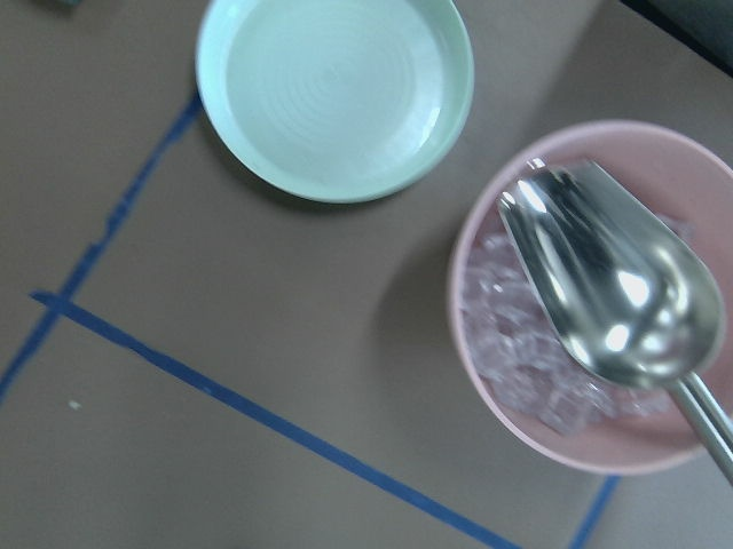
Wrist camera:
**Question:** the depth at the surface at 99,122?
**Answer:** about 35.4 cm

**Question:** Estimate how far from the lens the surface at 70,215 is.
**Answer:** about 35.0 cm

**Question:** What's the camera's distance to the surface at 436,30?
**Answer:** about 38.0 cm

